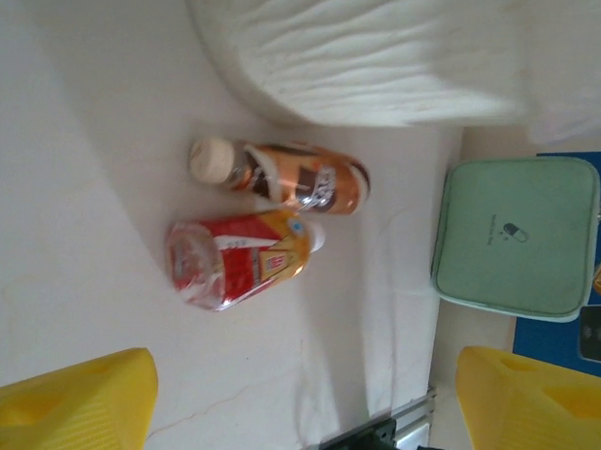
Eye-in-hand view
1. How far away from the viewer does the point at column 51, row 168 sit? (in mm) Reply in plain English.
The image puts the point at column 51, row 168 at a depth of 207 mm.
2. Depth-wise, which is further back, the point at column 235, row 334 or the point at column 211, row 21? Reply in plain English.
Between the point at column 235, row 334 and the point at column 211, row 21, the object deeper in the scene is the point at column 235, row 334.
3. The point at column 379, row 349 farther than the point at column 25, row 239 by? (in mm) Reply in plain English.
The additional distance from the camera to the point at column 379, row 349, beyond the point at column 25, row 239, is 343 mm.
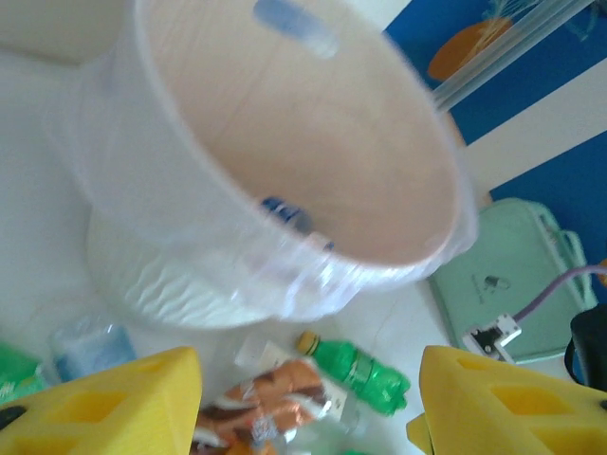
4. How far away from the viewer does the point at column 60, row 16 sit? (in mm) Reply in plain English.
The image puts the point at column 60, row 16 at a depth of 441 mm.
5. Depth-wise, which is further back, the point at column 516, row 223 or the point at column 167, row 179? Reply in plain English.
Between the point at column 516, row 223 and the point at column 167, row 179, the object deeper in the scene is the point at column 516, row 223.
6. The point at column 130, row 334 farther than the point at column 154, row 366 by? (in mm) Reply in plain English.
The additional distance from the camera to the point at column 130, row 334, beyond the point at column 154, row 366, is 305 mm.
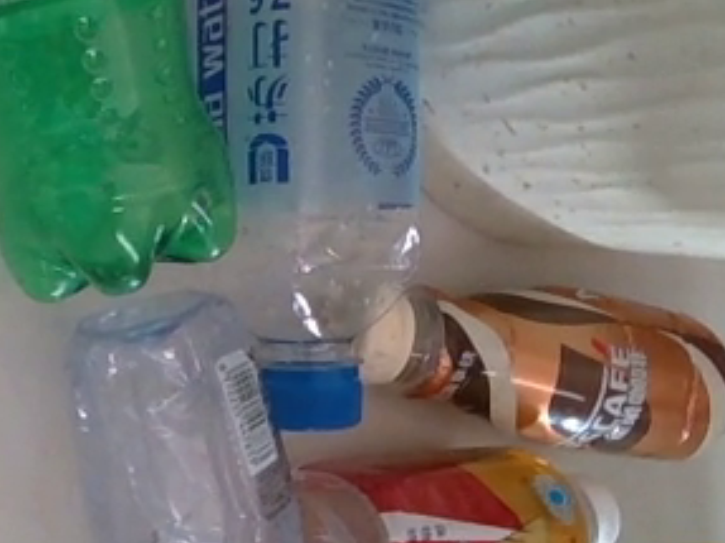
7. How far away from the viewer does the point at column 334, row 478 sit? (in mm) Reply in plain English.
The image puts the point at column 334, row 478 at a depth of 292 mm.
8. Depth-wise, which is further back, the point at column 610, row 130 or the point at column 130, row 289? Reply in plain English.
Between the point at column 610, row 130 and the point at column 130, row 289, the object deeper in the scene is the point at column 610, row 130.
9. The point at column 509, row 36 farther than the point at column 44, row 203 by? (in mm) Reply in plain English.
The additional distance from the camera to the point at column 509, row 36, beyond the point at column 44, row 203, is 63 mm.
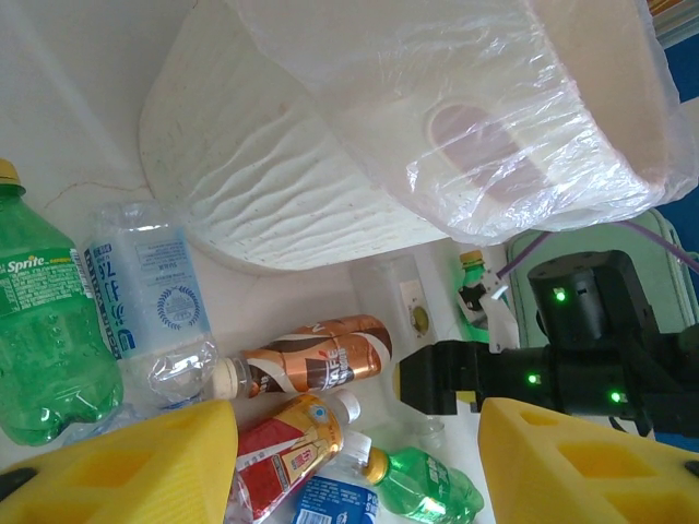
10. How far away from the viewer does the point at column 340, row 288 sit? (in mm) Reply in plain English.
The image puts the point at column 340, row 288 at a depth of 453 mm.
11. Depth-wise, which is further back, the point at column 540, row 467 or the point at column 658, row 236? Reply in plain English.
Between the point at column 540, row 467 and the point at column 658, row 236, the object deeper in the scene is the point at column 658, row 236.
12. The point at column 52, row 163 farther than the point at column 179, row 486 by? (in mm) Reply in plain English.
The additional distance from the camera to the point at column 52, row 163, beyond the point at column 179, row 486, is 229 mm.
